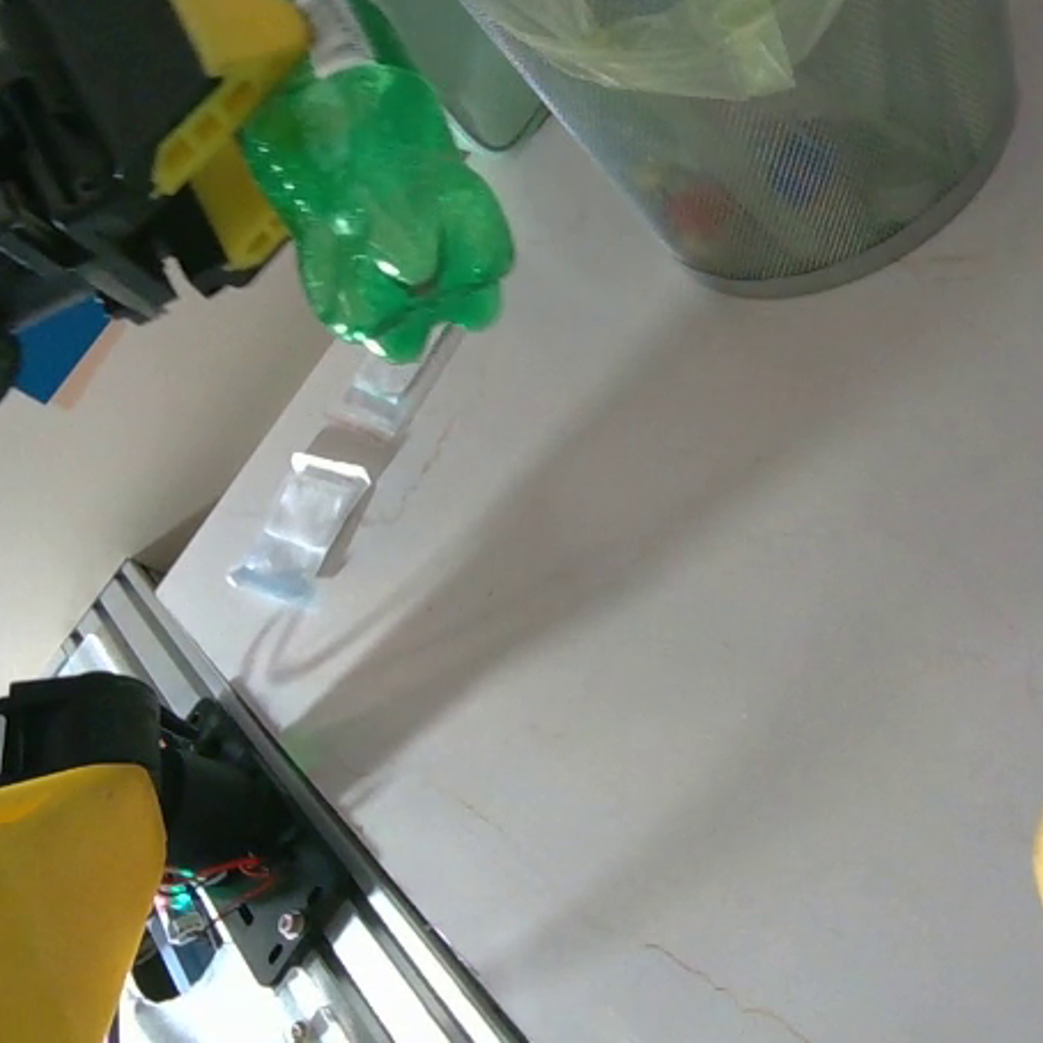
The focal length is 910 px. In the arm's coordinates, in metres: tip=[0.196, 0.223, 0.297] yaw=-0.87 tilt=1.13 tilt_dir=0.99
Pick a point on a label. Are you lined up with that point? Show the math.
Label: at (338, 37)
Going straight down, the gripper lands at: (1028, 999)
Offset right in the image ≈ -0.090 m
Offset up in the image ≈ 0.230 m
Image right, in the arm's axes = (cos(yaw), sin(yaw)) = (cos(-0.87), sin(-0.87)) = (0.645, -0.764)
Image up, in the arm's axes = (-sin(yaw), cos(yaw)) = (0.764, 0.645)
Move = offset right · image right + offset up · image up = -0.090 · (0.645, -0.764) + 0.230 · (0.764, 0.645) = (0.118, 0.217) m
Goal = tip + move = (0.196, 0.223) + (0.118, 0.217) = (0.314, 0.440) m
Length of the move = √(0.118² + 0.217²) = 0.247 m
Lined up (within 0.02 m)? 0.247 ≥ 0.02, so no
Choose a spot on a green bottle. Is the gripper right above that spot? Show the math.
Green bottle: at (403, 244)
Going straight down, the gripper lands at: (1028, 999)
Offset right in the image ≈ -0.087 m
Offset up in the image ≈ 0.176 m
Image right, in the arm's axes = (cos(yaw), sin(yaw)) = (cos(-0.87), sin(-0.87)) = (0.645, -0.764)
Image up, in the arm's axes = (-sin(yaw), cos(yaw)) = (0.764, 0.645)
Move = offset right · image right + offset up · image up = -0.087 · (0.645, -0.764) + 0.176 · (0.764, 0.645) = (0.078, 0.180) m
Goal = tip + move = (0.196, 0.223) + (0.078, 0.180) = (0.274, 0.403) m
Length of the move = √(0.078² + 0.180²) = 0.196 m
Lined up (within 0.02 m)? 0.196 ≥ 0.02, so no
